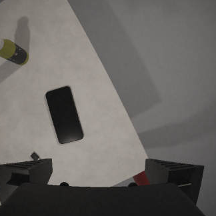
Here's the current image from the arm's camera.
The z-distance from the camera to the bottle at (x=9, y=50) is 306 mm.
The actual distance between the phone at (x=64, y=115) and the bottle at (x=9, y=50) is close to 206 mm.
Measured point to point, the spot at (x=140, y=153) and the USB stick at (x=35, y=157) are 285 mm apart.
